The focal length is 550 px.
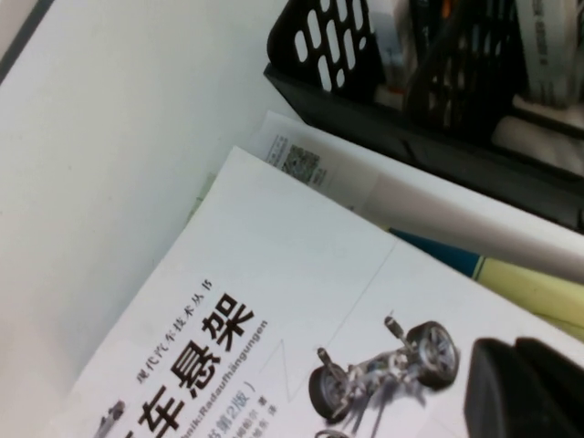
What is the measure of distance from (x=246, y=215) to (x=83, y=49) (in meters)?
0.331

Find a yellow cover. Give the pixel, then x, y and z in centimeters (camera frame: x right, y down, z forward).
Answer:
(538, 287), at (10.0, 2.3, 22.5)

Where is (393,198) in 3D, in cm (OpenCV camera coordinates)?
(5.4, -1.7, 28.8)

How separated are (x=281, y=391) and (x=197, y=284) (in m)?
0.071

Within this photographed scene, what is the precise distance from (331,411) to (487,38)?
0.664ft

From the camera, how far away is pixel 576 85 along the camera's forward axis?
287 mm

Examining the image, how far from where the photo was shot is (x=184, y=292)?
28.0 cm

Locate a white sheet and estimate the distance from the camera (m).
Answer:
(411,205), 0.282 m

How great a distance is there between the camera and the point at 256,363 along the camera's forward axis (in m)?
0.251

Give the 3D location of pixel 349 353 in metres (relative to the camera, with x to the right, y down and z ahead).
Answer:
(0.025, 0.052, 0.234)

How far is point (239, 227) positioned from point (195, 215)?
0.029 m

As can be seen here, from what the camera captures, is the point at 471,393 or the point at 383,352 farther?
the point at 383,352

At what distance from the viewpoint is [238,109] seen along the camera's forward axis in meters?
0.414

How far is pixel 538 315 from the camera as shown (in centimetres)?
22.3

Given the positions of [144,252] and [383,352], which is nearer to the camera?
[383,352]

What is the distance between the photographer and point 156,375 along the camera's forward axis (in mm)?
271

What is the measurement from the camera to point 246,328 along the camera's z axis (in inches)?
10.19

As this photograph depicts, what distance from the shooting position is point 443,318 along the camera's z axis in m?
0.222

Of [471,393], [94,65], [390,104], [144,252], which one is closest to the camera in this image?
[471,393]
